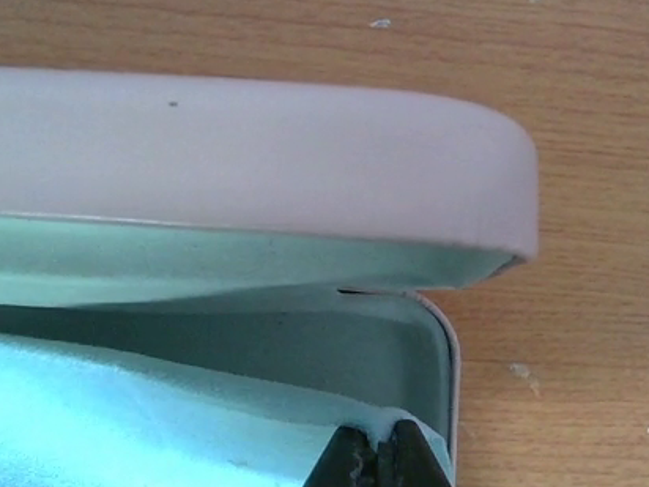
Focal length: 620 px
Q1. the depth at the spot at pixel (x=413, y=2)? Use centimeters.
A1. Approximately 13.9 centimeters.

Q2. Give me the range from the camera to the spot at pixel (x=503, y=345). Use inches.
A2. About 5.3 inches from the camera.

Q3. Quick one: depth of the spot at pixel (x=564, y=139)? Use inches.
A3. Looks like 5.3 inches.

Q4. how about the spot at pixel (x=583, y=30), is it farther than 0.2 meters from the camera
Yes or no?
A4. no

